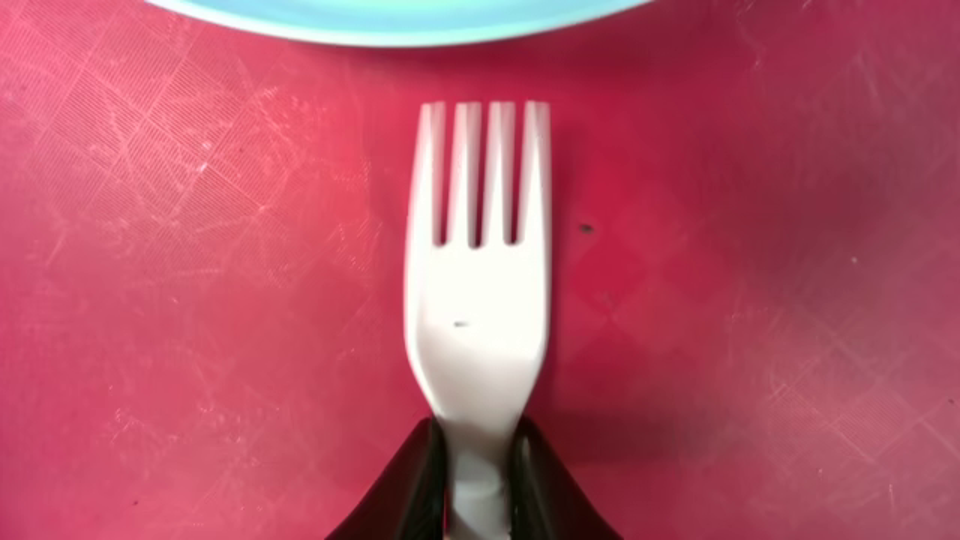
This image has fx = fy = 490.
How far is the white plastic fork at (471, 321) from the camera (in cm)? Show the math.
True size: about 2.5 cm
Endpoints: (405, 321), (548, 321)
Size in pixels = 548 - 405 = 143 px
Depth = focal length * true size / size in pixels = 490 * 2.5 / 143 = 8.6 cm
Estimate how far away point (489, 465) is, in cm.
8.9
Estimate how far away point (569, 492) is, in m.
0.06
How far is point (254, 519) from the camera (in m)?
0.10
